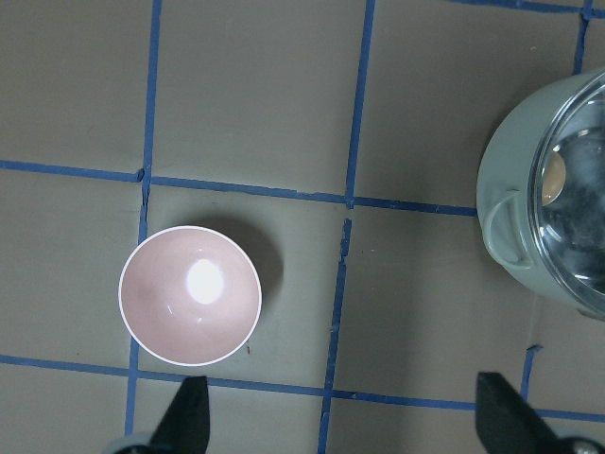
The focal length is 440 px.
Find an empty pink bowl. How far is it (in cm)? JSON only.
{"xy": [189, 294], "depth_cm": 51.8}
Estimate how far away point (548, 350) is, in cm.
53.0
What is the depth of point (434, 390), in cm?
53.6
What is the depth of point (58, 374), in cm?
53.7
